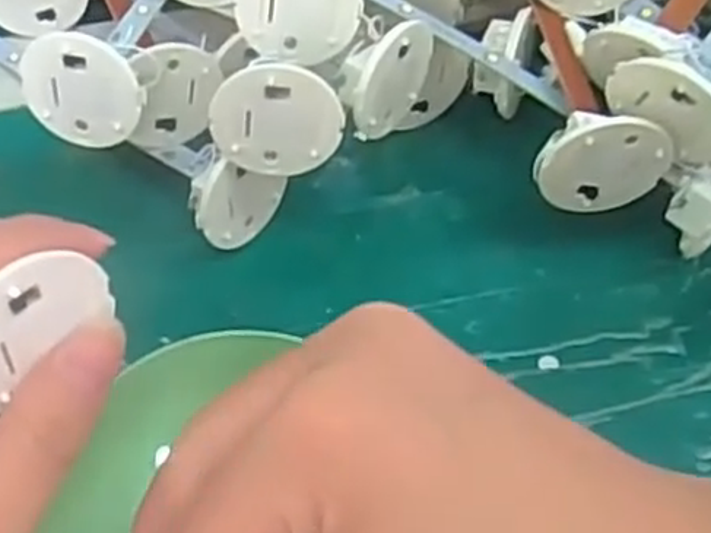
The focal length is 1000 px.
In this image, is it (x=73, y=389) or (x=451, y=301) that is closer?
(x=73, y=389)

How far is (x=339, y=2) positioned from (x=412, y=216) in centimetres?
8.2

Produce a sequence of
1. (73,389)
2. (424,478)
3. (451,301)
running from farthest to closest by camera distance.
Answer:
(451,301) > (73,389) > (424,478)

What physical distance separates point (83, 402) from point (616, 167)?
0.584 feet

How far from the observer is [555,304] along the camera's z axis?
0.328 metres

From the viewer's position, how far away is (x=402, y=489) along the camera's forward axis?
0.611ft

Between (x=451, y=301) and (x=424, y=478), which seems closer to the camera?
(x=424, y=478)

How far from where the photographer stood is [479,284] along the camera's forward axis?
1.087 ft

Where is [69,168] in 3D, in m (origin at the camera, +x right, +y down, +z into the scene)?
(-0.100, -0.034, 0.338)

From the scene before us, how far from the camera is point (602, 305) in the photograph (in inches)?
12.95

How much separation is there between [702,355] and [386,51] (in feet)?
0.446

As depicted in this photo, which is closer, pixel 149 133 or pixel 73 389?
pixel 73 389

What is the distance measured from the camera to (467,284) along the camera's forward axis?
33.1 centimetres

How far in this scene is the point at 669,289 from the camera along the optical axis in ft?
1.102

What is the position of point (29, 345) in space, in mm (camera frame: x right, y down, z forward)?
(-71, 17, 212)

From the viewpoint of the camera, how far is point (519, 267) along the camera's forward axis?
0.335m

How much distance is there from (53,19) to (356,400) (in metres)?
0.252

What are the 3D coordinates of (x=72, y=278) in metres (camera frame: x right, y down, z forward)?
(-0.062, 0.003, 0.212)

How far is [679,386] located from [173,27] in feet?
0.719

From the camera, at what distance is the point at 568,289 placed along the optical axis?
331 millimetres

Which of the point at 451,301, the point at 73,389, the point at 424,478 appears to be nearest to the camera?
the point at 424,478

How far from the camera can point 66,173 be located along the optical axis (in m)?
0.338

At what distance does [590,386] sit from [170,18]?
0.666 ft
